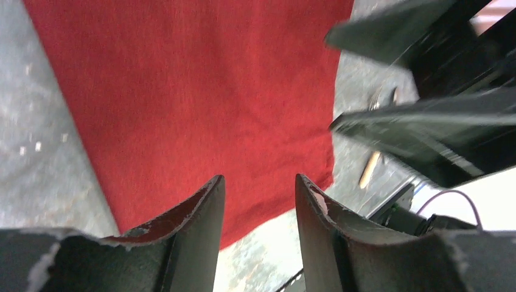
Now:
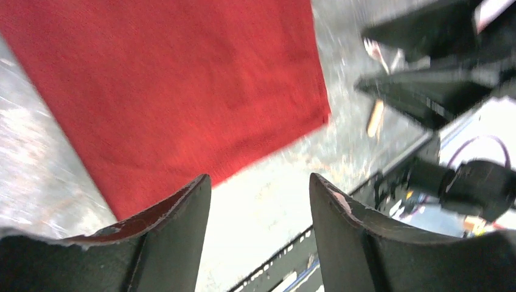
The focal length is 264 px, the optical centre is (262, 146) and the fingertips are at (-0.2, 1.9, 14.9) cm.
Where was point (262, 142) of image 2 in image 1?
[275, 204]
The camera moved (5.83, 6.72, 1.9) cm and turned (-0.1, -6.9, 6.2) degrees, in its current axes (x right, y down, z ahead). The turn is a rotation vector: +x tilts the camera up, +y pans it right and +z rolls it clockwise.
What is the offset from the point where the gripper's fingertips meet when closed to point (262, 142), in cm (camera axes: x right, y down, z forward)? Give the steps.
Same point in image 1: (275, 204)
Lens distortion: small
Without the rotation = (275, 204) rotated by (0.1, 6.9, -6.2) degrees = (313, 201)
Shift in y = 201 - 142 = 59 px
Pixels from centre = 201 - 146 = 55 px
Depth = (focal length × move down - pixels from centre × move ahead) / shift = (264 × 6.72 - 55 × 1.9) / 59 = (1774.08 - 104.5) / 59 = 1669.58 / 59 = 28.3 cm
Right of the camera = (x - centre x) × depth / focal length = (262 - 262) × 28.3 / 264 = 0.0 cm
Down from the camera = (y - centre y) × depth / focal length = (142 - 146) × 28.3 / 264 = -0.4 cm
Offset = (right, down, depth) - fingertips = (0.0, -0.4, 28.3) - (-0.2, 1.9, 14.9) = (0.2, -2.3, 13.4) cm
Between the fingers? no
